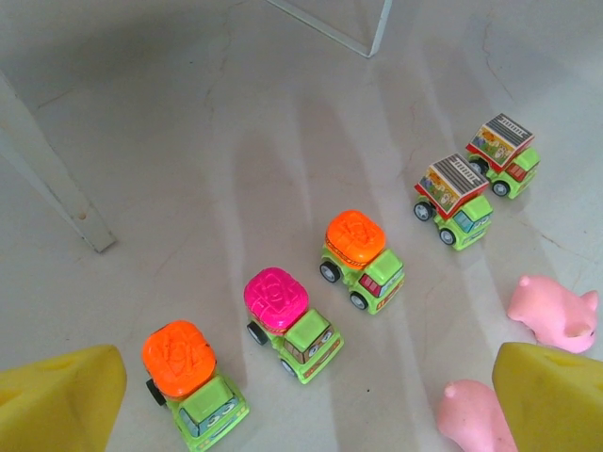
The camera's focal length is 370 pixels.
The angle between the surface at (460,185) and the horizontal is 1 deg.
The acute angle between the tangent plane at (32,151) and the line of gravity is 0 deg.
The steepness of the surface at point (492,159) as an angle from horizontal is 88 deg.
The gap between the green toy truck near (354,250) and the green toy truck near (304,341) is 0.023 m.
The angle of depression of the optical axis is 56 deg.
